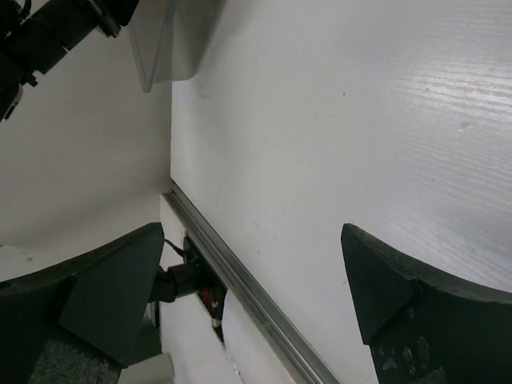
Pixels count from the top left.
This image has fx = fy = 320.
<question>How far to the side of the end effector does the metal rail lie (mm)?</question>
<answer>Right: 52 mm.</answer>
<question>From the tips of the fingers, how far forward along the approach axis is the metal rail (mm)?</question>
<answer>12 mm.</answer>
